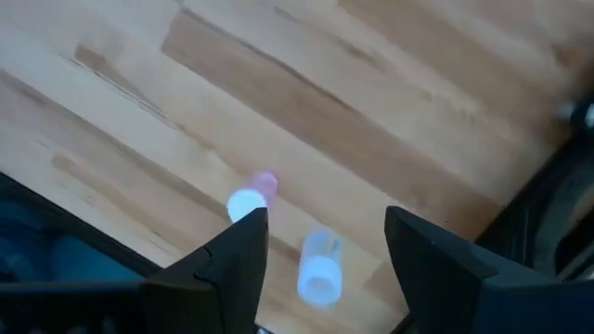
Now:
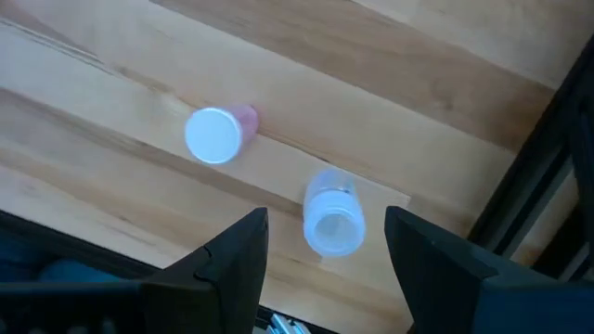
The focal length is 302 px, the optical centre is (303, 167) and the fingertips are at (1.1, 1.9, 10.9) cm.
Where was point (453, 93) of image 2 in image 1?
[427, 194]
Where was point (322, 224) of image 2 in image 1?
[310, 282]
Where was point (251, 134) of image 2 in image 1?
[271, 193]
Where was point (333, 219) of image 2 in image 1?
[318, 280]
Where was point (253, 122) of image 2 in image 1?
[274, 186]
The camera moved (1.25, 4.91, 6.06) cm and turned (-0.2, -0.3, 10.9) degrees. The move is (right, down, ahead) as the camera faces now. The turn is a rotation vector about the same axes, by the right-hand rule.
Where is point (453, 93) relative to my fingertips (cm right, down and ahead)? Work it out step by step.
In image 1: (427, 194)
Lens distortion: small
With the camera's turn undone = (427, 194) rotated by (0.2, 0.3, -10.9) degrees = (432, 169)
Disparity in y = 169 - 93 = 76 px
Pixels from centre = 169 - 167 = 2 px
Depth = (focal length × move down - pixels from centre × move ahead) / disparity = (302 × 4.91 - 2 × 6.06) / 76 = (1482.82 - 12.12) / 76 = 1470.7 / 76 = 19.4 cm
Right of the camera = (x - centre x) × depth / focal length = (453 - 303) × 19.4 / 302 = 9.6 cm
Down from the camera = (y - centre y) × depth / focal length = (93 - 167) × 19.4 / 302 = -4.8 cm
From the fingertips = (right, down, depth) - fingertips = (9.6, -4.8, 19.4) - (1.1, 1.9, 10.9) = (8.5, -6.7, 8.5) cm
Would the fingertips close on that exact spot? no
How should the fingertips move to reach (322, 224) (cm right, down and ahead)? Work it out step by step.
In image 1: (310, 282)
Lens distortion: small
With the camera's turn undone = (310, 282) rotated by (0.2, 0.3, -10.9) degrees = (333, 277)
Disparity in y = 277 - 224 = 53 px
Pixels from centre = 277 - 167 = 110 px
Depth = (focal length × move down - pixels from centre × move ahead) / disparity = (302 × 4.91 - 110 × 6.06) / 53 = (1482.82 - 666.6) / 53 = 816.22 / 53 = 15.4 cm
Right of the camera = (x - centre x) × depth / focal length = (322 - 303) × 15.4 / 302 = 1.0 cm
Down from the camera = (y - centre y) × depth / focal length = (224 - 167) × 15.4 / 302 = 2.9 cm
From the fingertips = (right, down, depth) - fingertips = (1.0, 2.9, 15.4) - (1.1, 1.9, 10.9) = (-0.1, 1.0, 4.5) cm
Would the fingertips close on that exact spot? no
